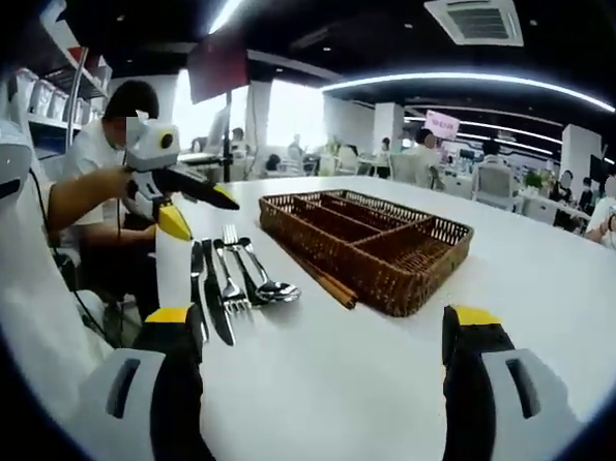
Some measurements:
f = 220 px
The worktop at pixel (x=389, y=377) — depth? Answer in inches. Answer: 5.3 in
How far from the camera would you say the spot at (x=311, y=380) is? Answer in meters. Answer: 0.138 m
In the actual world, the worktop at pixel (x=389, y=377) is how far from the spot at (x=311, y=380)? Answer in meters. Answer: 0.061 m
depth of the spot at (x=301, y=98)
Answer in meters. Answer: 4.390 m
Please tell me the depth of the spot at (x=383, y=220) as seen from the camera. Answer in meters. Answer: 0.398 m
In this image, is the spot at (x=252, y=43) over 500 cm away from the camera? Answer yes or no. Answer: no
